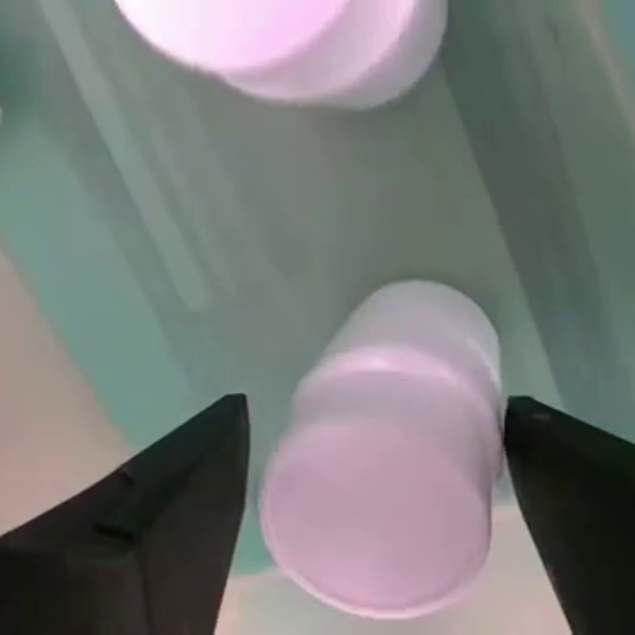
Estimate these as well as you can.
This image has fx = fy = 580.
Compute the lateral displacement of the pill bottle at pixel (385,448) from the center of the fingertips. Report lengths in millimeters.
left by 3

